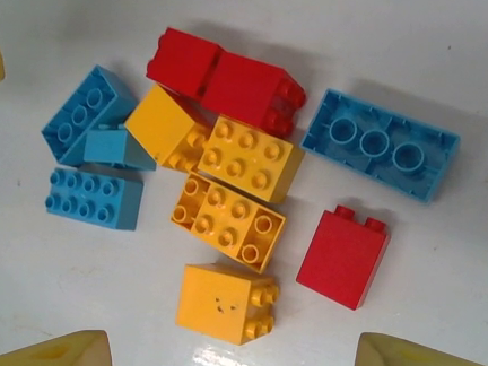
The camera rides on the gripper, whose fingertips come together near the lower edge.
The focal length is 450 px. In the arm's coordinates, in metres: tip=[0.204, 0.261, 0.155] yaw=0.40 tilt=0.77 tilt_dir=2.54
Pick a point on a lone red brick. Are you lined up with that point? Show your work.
Lone red brick: pixel (343, 256)
Spot straight below the gripper: (357, 307)
Error right in the image ≈ -0.005 m
Error up in the image ≈ 0.024 m
Image right, in the arm's axes = (cos(yaw), sin(yaw)) = (cos(0.40), sin(0.40)) = (0.921, 0.389)
Image up, in the arm's axes = (-sin(yaw), cos(yaw)) = (-0.389, 0.921)
Move = error right × image right + error up × image up = -0.005 × (0.921, 0.389) + 0.024 × (-0.389, 0.921) = (-0.014, 0.020) m
Target = tip + move = (0.204, 0.261) + (-0.014, 0.020) = (0.190, 0.281) m
Length of the move = √((-0.014)² + 0.020²) = 0.024 m
Lined up (within 0.02 m)? 0.024 ≥ 0.02, so no
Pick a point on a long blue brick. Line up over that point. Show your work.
Long blue brick: pixel (383, 144)
Spot straight below the gripper: (357, 307)
Error right in the image ≈ 0.015 m
Error up in the image ≈ 0.075 m
Image right, in the arm's axes = (cos(yaw), sin(yaw)) = (cos(0.40), sin(0.40)) = (0.921, 0.389)
Image up, in the arm's axes = (-sin(yaw), cos(yaw)) = (-0.389, 0.921)
Move = error right × image right + error up × image up = 0.015 × (0.921, 0.389) + 0.075 × (-0.389, 0.921) = (-0.015, 0.075) m
Target = tip + move = (0.204, 0.261) + (-0.015, 0.075) = (0.189, 0.336) m
Length of the move = √((-0.015)² + 0.075²) = 0.076 m
Lined up to begin with (within 0.02 m)? 0.076 ≥ 0.02, so no
